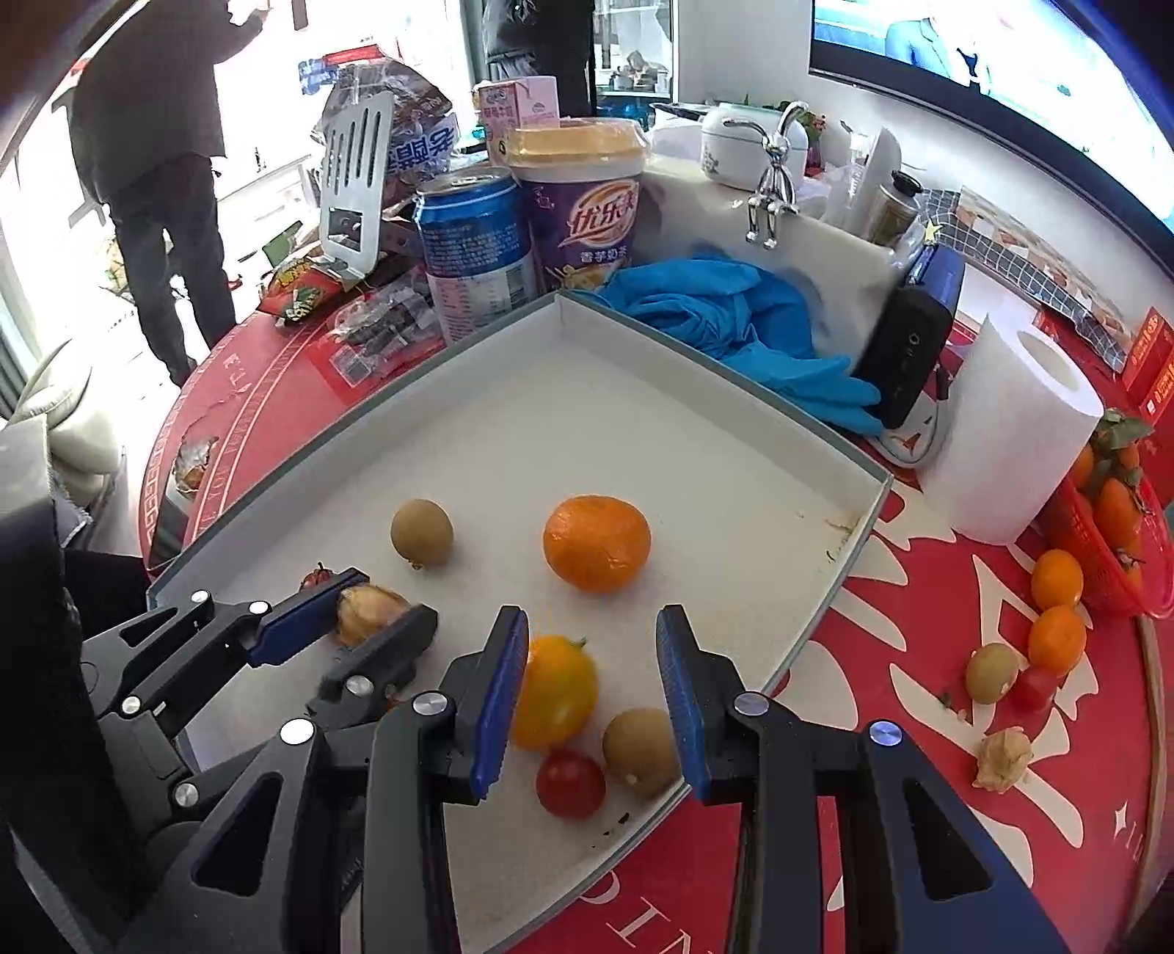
What is wider in real life, the mandarin or the cherry tomato at [571, 784]?
mandarin

Is the longan down or up from the yellow-orange fruit at [552, 692], going by the image?
up

As the camera sees it, how much left or right, up or down, and forward or back does the yellow-orange fruit at [552, 692] need to travel to get to the mandarin at [596, 544]? In centimetres, please. Use signs: + is right and up and forward.
1.3, 4.0, 3.1

In camera terms, the target is the cherry tomato at [571, 784]: what left/right, up/down and forward/back move should the longan at [420, 533] make to get there? In centimetres, please. Count right and up and forward as positive.
6.0, -7.2, -5.1

